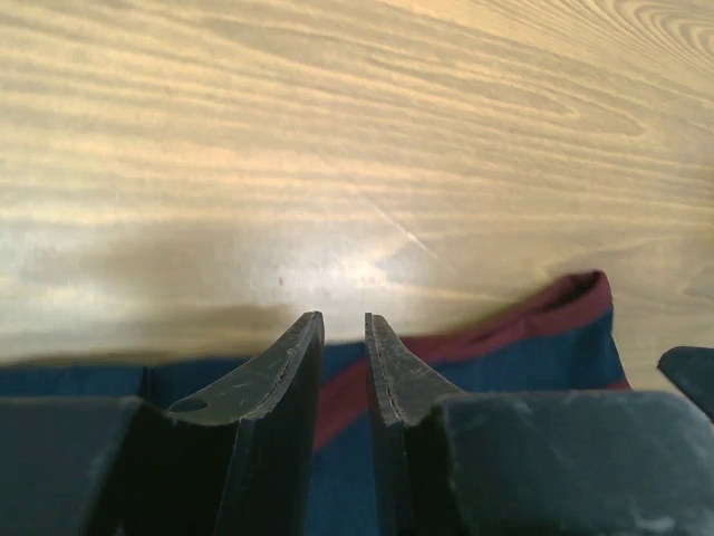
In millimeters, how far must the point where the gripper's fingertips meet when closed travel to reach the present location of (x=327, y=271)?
51

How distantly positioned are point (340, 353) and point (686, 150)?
28.8 centimetres

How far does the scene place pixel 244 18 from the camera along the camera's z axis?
18.2cm

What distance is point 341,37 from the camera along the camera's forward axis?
0.653ft

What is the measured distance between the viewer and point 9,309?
0.493 ft

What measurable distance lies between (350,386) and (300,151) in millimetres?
107

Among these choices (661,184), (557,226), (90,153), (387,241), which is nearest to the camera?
(90,153)

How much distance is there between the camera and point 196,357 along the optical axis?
17.5cm

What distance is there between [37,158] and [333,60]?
0.125 meters

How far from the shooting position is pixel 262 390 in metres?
0.083

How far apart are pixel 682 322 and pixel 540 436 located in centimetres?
34.4

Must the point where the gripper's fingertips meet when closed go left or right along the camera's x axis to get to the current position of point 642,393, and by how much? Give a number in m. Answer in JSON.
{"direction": "right", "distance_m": 0.029}

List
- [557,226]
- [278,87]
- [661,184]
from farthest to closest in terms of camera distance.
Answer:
[661,184], [557,226], [278,87]

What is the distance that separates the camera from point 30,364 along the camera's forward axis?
0.153 m

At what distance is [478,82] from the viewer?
0.756 feet

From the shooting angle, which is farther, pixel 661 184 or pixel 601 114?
pixel 661 184

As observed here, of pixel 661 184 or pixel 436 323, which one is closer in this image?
pixel 436 323

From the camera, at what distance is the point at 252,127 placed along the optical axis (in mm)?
183

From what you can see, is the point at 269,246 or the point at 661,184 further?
the point at 661,184

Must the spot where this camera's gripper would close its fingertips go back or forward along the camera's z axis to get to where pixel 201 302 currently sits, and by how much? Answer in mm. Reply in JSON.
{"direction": "forward", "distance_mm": 26}

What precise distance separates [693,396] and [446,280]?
11.0cm

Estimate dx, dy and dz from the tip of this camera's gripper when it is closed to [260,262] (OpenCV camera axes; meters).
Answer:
(-0.036, -0.021, 0.036)

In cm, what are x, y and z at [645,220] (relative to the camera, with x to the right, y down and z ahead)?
(18.8, -3.5, 28.5)

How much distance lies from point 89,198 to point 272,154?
72mm

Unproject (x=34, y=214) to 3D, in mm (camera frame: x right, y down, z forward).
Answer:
(-116, -21, 153)

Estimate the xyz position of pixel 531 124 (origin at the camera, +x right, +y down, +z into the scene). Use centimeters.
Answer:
(9.7, -8.5, 24.5)

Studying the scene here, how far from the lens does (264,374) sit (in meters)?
0.091
